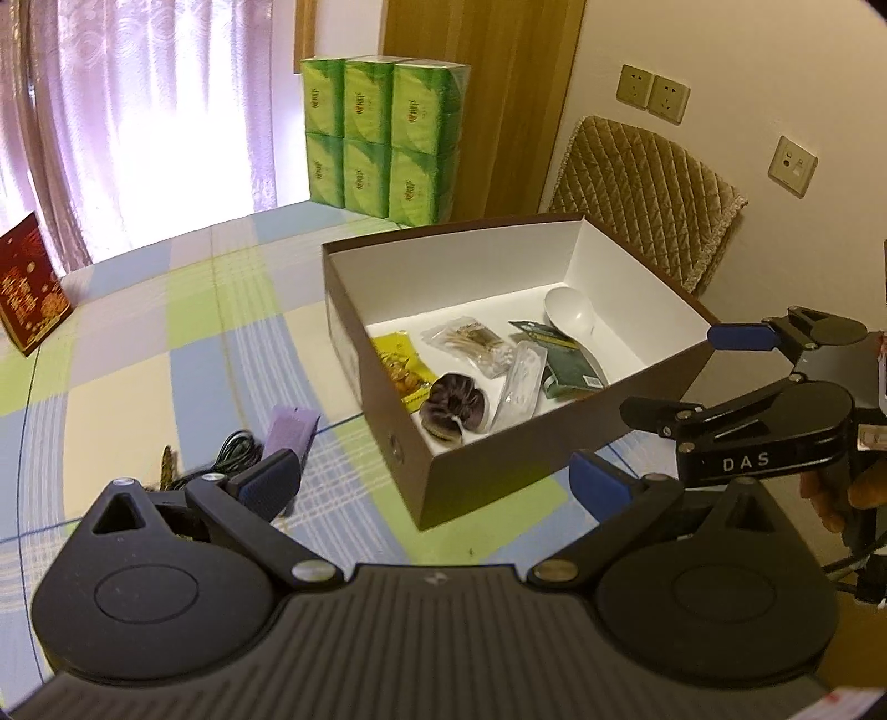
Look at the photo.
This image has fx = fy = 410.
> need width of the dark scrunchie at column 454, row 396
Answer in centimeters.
5.4 cm
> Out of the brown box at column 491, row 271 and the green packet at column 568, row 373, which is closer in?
The green packet
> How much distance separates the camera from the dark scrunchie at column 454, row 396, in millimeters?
366 mm
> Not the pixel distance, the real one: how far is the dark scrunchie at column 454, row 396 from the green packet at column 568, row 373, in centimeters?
12.6 cm
